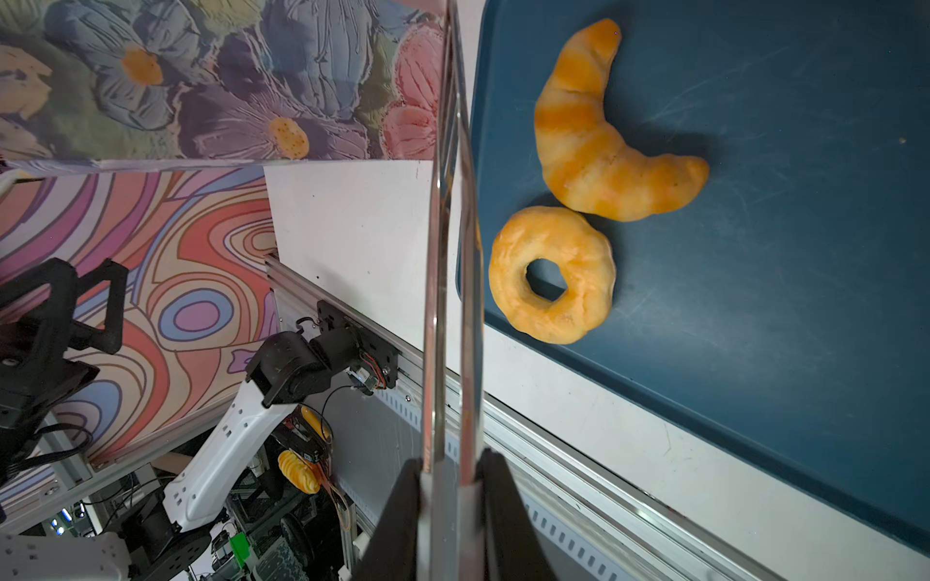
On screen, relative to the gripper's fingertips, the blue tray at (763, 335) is higher.
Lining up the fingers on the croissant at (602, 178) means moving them 9 centimetres right and 6 centimetres up.
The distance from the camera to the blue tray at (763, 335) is 20 centimetres.
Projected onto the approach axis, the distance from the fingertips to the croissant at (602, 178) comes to 15 centimetres.
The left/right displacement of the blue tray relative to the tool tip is 19 centimetres right.
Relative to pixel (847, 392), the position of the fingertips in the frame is lower.
